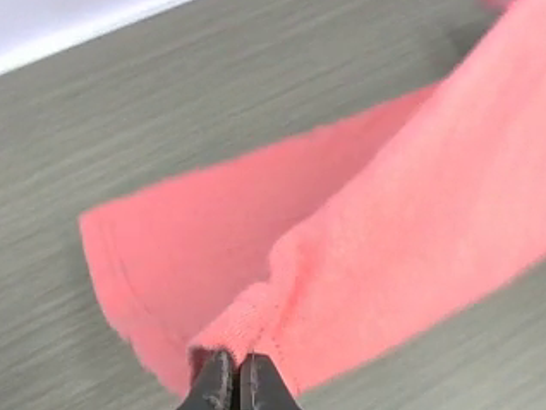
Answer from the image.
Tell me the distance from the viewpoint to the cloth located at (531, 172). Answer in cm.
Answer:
27.3
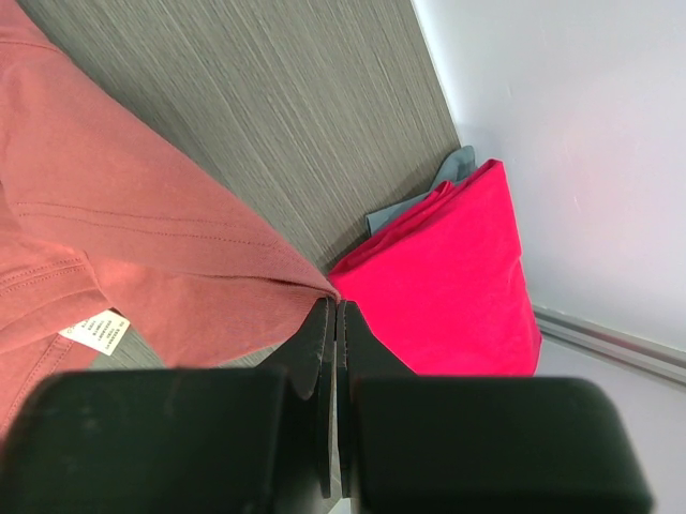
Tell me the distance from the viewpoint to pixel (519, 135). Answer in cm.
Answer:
40.9
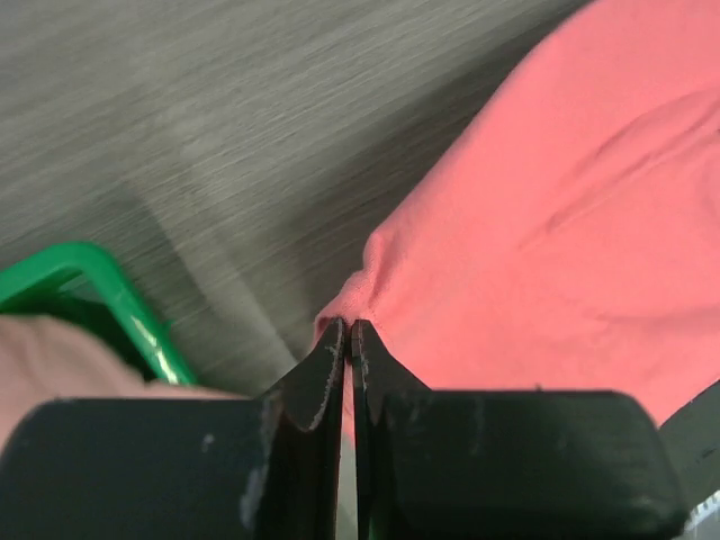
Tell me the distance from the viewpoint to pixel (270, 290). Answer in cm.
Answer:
28.0
